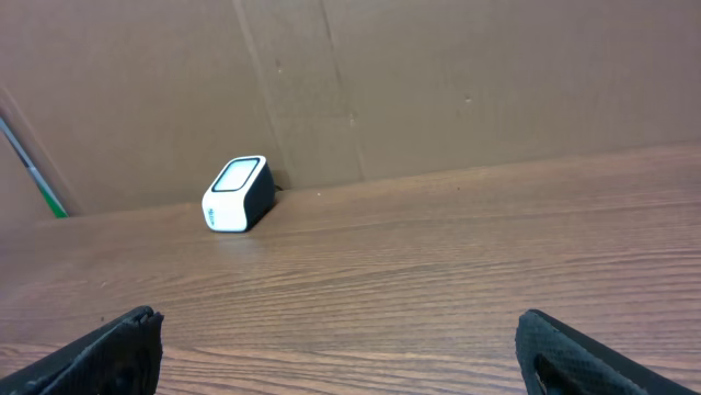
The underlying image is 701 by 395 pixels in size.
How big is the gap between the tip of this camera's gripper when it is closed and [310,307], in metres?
0.303

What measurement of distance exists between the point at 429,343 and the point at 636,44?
48.3 cm

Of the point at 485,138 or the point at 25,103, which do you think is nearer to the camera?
the point at 485,138

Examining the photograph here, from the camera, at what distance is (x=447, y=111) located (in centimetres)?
56.7

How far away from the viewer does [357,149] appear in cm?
63.5

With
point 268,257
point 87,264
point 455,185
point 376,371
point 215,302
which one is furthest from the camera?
point 87,264

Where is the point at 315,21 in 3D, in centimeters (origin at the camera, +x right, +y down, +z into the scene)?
(-4.9, -27.2, 55.1)

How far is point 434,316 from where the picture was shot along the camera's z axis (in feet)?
1.090

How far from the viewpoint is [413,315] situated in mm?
339

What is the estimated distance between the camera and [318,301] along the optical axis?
0.389 m

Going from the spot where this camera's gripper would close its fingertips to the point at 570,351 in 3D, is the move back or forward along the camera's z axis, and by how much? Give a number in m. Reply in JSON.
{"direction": "back", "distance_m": 0.021}

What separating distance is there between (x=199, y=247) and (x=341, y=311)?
0.311 metres

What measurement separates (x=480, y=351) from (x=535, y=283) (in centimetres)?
9.7

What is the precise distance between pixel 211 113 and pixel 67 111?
0.384 metres

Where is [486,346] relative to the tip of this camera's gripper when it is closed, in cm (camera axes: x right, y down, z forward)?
(11.5, 8.8, 19.6)

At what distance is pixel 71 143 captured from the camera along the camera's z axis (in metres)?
0.837

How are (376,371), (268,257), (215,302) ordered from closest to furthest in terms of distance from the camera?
(376,371)
(215,302)
(268,257)

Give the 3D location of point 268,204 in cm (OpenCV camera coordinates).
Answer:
(-13.9, 1.5, 63.1)

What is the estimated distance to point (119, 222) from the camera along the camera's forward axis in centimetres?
77.1

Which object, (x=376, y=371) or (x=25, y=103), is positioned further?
(x=25, y=103)

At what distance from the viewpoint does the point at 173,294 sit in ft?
1.533

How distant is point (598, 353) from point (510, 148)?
0.556 m

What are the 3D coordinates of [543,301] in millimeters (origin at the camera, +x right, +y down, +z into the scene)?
(177, 94, 317)

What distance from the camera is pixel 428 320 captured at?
0.328 metres

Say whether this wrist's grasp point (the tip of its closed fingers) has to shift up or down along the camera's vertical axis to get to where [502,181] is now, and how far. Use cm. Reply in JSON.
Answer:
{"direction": "up", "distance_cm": 5.7}

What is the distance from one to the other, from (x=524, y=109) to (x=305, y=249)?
1.279 ft

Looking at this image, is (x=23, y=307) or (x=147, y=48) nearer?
(x=23, y=307)
